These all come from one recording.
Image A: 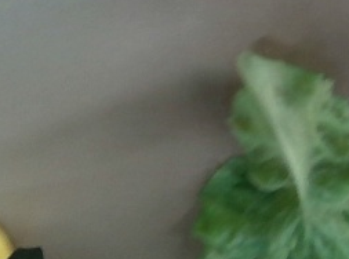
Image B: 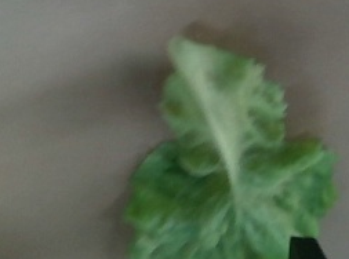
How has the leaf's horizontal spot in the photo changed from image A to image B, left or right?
Left
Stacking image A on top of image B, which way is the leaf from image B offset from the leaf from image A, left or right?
Left
